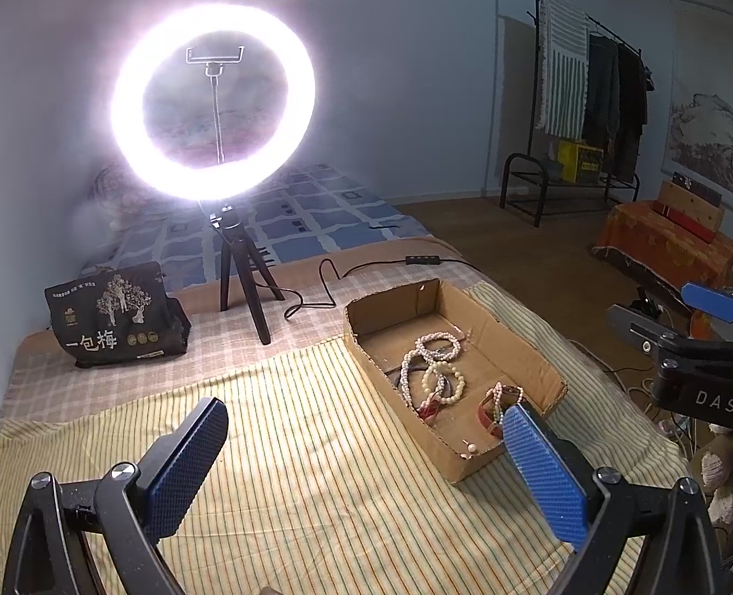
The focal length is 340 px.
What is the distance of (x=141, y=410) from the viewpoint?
1.157ft

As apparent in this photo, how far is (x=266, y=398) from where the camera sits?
38.7cm

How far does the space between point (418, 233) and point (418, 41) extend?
1440mm

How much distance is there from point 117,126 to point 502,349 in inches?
21.98

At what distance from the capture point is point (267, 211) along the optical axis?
3.293 feet

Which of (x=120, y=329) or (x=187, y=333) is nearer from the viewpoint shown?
(x=120, y=329)

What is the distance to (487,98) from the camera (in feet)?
5.931

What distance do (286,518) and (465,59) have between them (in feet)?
7.398

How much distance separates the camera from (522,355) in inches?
15.15

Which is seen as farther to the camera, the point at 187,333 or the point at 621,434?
the point at 187,333

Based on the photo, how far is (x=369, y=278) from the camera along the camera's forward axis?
0.624 metres

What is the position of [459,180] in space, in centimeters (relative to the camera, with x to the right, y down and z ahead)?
(62.0, -78.1, 208.6)

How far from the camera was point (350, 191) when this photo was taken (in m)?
1.179

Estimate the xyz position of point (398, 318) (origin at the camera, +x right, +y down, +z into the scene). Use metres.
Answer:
(0.047, 0.031, 0.498)

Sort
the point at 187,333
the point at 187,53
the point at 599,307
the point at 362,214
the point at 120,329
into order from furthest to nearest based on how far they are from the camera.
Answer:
1. the point at 599,307
2. the point at 362,214
3. the point at 187,333
4. the point at 120,329
5. the point at 187,53

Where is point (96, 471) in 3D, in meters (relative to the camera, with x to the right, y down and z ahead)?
(-0.325, 0.208, 0.265)

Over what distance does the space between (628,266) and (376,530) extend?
5.626 feet

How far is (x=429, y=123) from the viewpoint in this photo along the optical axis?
5.903ft

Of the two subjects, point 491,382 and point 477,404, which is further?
point 491,382

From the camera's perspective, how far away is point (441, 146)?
1910 mm

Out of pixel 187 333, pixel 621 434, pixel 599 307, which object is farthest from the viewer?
pixel 599 307

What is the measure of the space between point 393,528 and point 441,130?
2.058 metres

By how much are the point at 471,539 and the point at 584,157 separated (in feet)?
7.634
